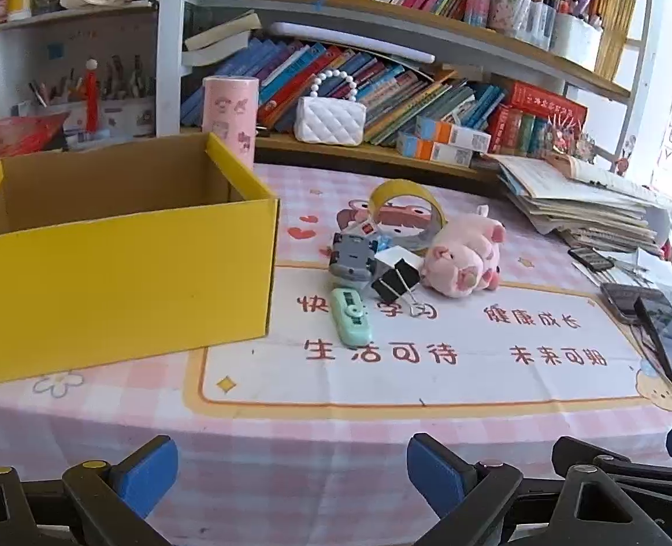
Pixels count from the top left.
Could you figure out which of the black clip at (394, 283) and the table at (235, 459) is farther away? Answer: The farther one is the black clip.
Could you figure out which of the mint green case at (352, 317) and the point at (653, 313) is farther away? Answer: The farther one is the point at (653, 313).
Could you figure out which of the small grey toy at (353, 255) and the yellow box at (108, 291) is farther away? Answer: The farther one is the small grey toy.
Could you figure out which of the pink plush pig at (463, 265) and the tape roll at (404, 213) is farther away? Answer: The farther one is the tape roll.
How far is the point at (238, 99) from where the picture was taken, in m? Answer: About 0.605 m from the camera.
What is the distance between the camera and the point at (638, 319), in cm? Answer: 49.8 cm or so.
